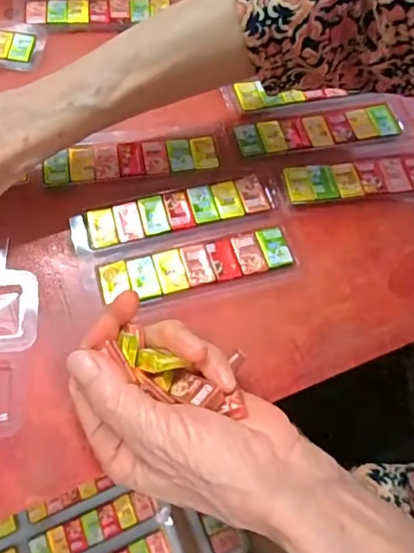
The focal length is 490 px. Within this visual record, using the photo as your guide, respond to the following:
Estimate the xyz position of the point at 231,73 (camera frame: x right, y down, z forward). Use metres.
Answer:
(0.013, -0.115, 0.268)

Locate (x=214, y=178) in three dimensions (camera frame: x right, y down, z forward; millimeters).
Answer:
(3, -68, 329)

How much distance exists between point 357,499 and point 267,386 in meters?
0.068

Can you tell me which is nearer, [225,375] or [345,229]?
[225,375]

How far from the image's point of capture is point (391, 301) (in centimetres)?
33.3

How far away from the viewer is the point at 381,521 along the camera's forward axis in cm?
25.5

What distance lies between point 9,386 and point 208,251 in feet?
0.458

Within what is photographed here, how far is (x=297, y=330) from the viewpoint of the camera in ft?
1.022

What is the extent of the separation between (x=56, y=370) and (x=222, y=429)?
0.102 m

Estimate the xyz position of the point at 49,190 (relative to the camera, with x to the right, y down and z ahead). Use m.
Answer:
(-0.104, -0.057, 0.306)

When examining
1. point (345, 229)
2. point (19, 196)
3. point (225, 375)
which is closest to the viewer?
point (225, 375)

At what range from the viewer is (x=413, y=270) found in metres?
0.342

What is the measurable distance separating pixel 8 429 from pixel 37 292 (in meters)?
0.074

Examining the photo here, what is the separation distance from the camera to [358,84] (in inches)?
11.81

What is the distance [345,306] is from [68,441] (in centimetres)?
18.0

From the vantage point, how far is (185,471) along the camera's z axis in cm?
22.4

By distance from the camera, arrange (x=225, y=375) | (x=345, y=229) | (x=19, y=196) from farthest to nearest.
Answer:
1. (x=345, y=229)
2. (x=19, y=196)
3. (x=225, y=375)

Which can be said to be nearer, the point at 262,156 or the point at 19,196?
the point at 19,196

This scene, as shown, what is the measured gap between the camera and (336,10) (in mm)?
240

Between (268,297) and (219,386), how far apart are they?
0.267 feet

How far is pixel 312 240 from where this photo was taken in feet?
1.092

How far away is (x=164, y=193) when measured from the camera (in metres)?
0.319
